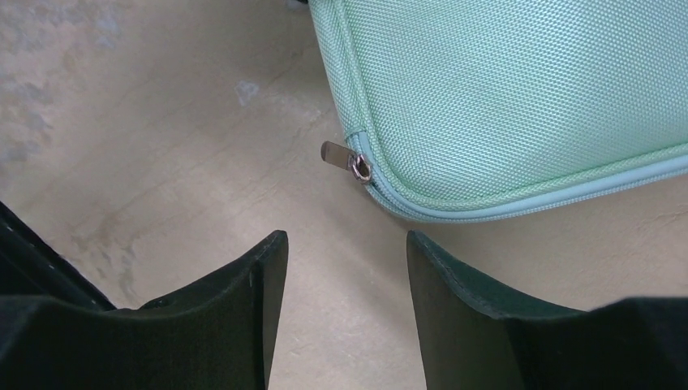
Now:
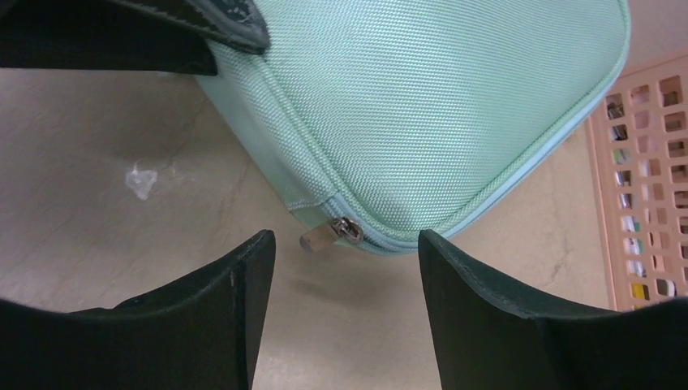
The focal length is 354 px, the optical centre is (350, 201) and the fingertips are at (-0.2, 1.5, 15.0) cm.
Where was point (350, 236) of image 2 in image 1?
[358, 175]
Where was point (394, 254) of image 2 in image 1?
[398, 210]
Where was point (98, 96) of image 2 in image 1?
[240, 13]
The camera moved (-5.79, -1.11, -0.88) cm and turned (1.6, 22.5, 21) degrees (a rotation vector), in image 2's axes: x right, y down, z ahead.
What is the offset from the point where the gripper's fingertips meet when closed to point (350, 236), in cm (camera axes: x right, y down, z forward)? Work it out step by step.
Match in image 1: (358, 175)
Lens distortion: small
Corrected for the turn = (358, 175) rotated by (-1.6, -22.5, -21) degrees = (207, 209)
Disparity in x = 207 − 350 = -143 px
Pixels from centre = 207 − 350 = -143 px
Depth = (focal length × move right − pixels from centre × move ahead) ÷ disparity = (354 × (-5.79) − (-143) × (-0.88)) ÷ (-143) = (-2049.66 − 125.84) ÷ (-143) = -2175.5 ÷ (-143) = 15.2 cm
Right of the camera = (x − centre x) × depth ÷ focal length = (350 − 350) × 15.2 ÷ 354 = 0.0 cm
Down from the camera = (y − centre y) × depth ÷ focal length = (236 − 201) × 15.2 ÷ 354 = 1.5 cm
From the fingertips = (right, down, depth) − fingertips = (0.0, 1.5, 15.2) − (-0.2, 1.5, 15.0) = (0.2, 0.0, 0.2) cm
Between the fingers? yes
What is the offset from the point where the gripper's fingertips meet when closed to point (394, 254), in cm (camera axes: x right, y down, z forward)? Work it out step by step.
Match in image 1: (398, 210)
Lens distortion: small
Corrected for the turn = (398, 210) rotated by (-1.6, -22.5, -21) degrees = (262, 228)
Disparity in x = 262 − 394 = -132 px
Pixels from centre = 262 − 350 = -88 px
Depth = (focal length × move right − pixels from centre × move ahead) ÷ disparity = (354 × (-5.79) − (-88) × (-0.88)) ÷ (-132) = (-2049.66 − 77.44) ÷ (-132) = -2127.1 ÷ (-132) = 16.1 cm
Right of the camera = (x − centre x) × depth ÷ focal length = (394 − 350) × 16.1 ÷ 354 = 2.0 cm
Down from the camera = (y − centre y) × depth ÷ focal length = (254 − 201) × 16.1 ÷ 354 = 2.4 cm
From the fingertips = (right, down, depth) − fingertips = (2.0, 2.4, 16.1) − (-0.2, 1.5, 15.0) = (2.2, 0.9, 1.1) cm
Between the fingers? maybe
